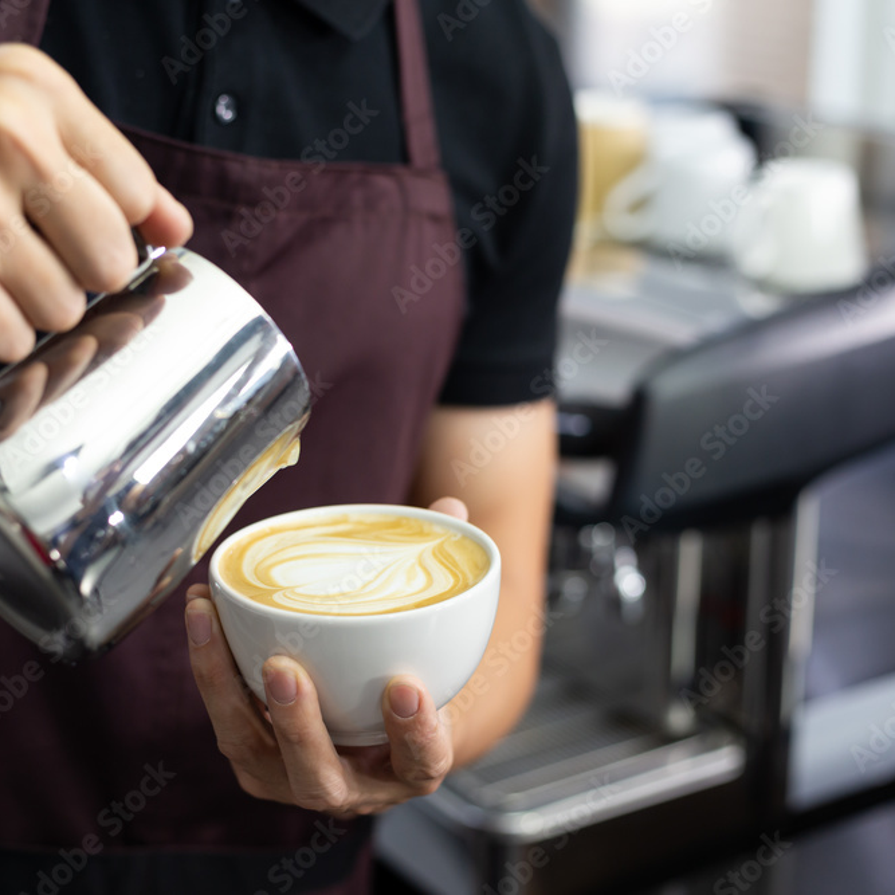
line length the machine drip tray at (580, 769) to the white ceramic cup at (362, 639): 2 ft
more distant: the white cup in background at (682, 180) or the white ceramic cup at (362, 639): the white cup in background
